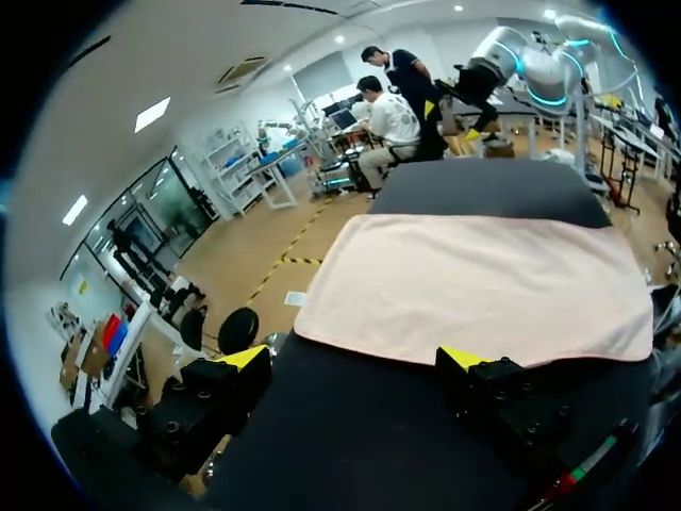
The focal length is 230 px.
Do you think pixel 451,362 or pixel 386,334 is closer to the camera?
pixel 451,362
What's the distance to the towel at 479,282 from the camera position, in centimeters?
32.4
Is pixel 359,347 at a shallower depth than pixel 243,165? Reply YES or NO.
YES
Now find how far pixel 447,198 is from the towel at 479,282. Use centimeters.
28.2
